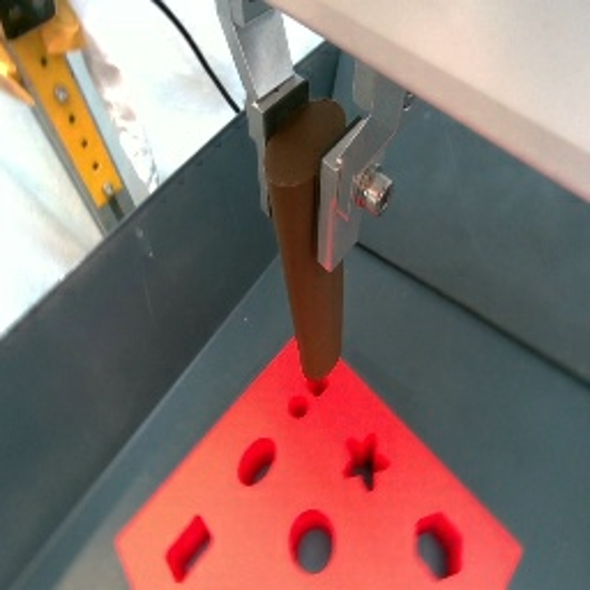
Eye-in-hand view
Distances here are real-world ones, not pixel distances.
Now find how far the spot at (148, 286) is from the spot at (70, 565). Reply in plain English. Answer: That's roughly 21.4 cm.
How much distance separates the camera from the spot at (70, 565)? Reply in plain English. Answer: The depth is 34.2 cm.
Depth of the spot at (409, 35) from the viewer? Reply in plain English. Answer: I'd say 6.9 cm.
Estimate how far the spot at (561, 284) lies from the spot at (409, 35) in the physical scene. Reply in plain English. Answer: Somewhere around 38.5 cm.
depth from camera for the spot at (335, 335)
Reply in plain English. Answer: I'd say 20.9 cm.
If I'm looking through this camera, how far away is the spot at (561, 284)? Reply in plain English. Answer: Its depth is about 35.9 cm.
